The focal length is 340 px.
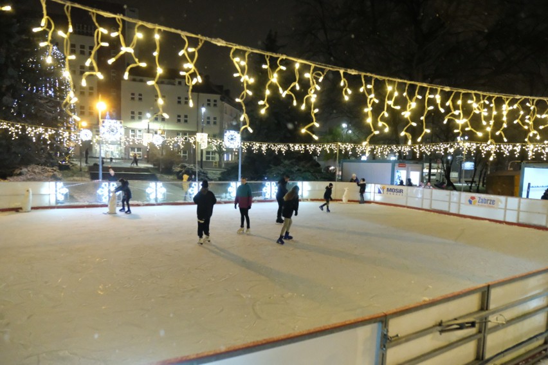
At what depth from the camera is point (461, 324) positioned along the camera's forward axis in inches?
119

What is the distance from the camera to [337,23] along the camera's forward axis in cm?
2281

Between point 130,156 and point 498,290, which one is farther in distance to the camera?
point 130,156

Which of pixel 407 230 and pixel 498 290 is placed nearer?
pixel 498 290

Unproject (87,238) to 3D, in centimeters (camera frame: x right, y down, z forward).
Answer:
(-453, 136, 838)

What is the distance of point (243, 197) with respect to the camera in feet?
29.9

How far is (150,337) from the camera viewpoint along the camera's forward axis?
3.73 meters

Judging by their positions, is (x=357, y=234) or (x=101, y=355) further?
(x=357, y=234)

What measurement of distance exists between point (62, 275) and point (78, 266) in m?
0.55

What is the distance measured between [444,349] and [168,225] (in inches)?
342

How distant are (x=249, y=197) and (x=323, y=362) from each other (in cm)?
703

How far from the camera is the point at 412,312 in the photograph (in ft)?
8.87

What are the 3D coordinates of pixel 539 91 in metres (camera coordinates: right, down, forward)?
(14.99, -5.12, 19.47)

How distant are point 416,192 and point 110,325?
1525 cm

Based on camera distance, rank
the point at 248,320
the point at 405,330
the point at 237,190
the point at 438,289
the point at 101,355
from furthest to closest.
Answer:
the point at 237,190
the point at 438,289
the point at 248,320
the point at 101,355
the point at 405,330

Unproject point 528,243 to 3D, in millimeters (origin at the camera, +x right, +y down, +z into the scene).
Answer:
(6978, 1676, 9453)

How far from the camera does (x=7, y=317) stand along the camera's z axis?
4.10 meters

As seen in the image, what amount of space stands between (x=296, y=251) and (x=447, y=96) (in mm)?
19694

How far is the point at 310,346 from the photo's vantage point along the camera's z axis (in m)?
2.24

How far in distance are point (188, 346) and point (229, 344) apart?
428 millimetres

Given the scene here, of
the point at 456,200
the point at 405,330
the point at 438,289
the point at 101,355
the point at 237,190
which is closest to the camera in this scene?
the point at 405,330

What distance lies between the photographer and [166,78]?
4166 cm

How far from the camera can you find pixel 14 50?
1927 centimetres
